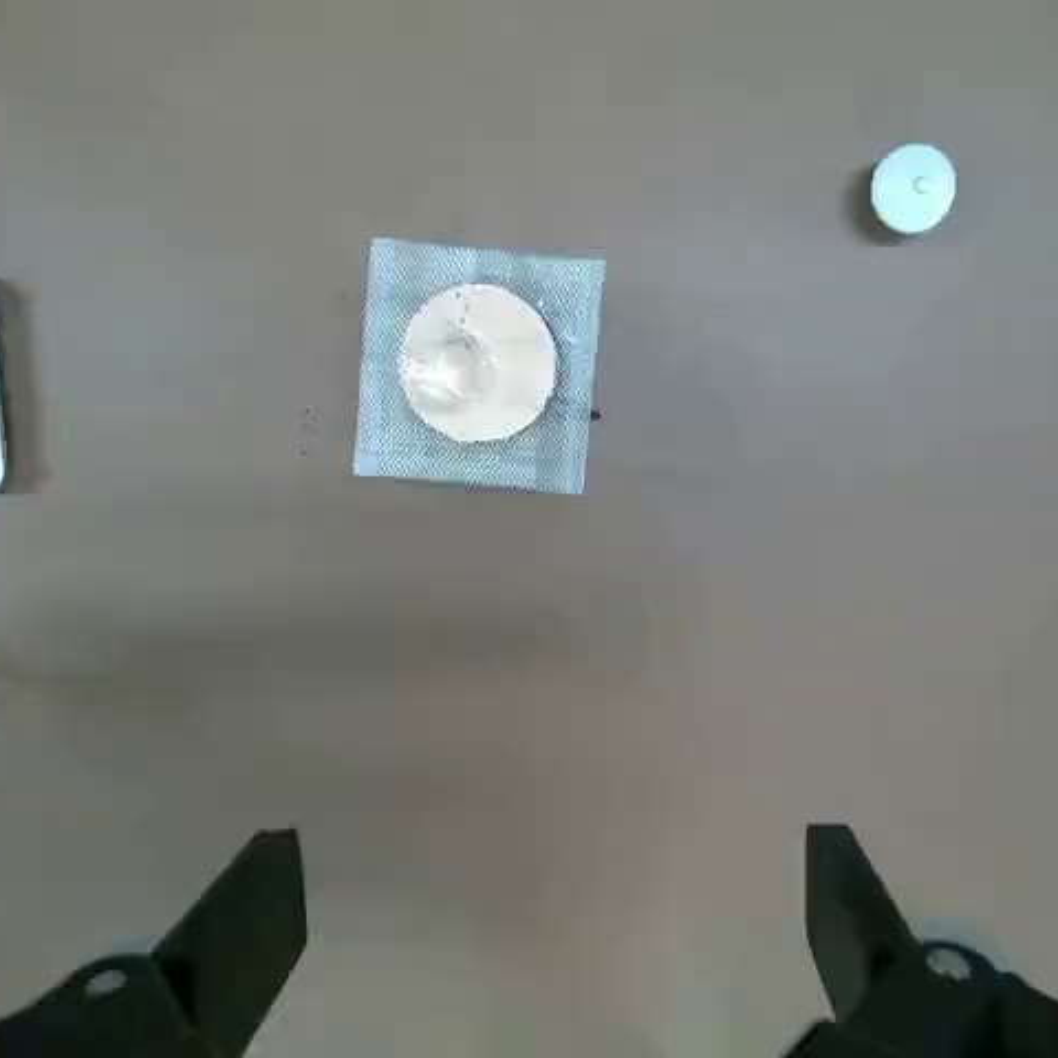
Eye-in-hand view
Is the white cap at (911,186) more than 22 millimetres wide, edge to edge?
Yes.
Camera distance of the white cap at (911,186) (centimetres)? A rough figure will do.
52 centimetres.
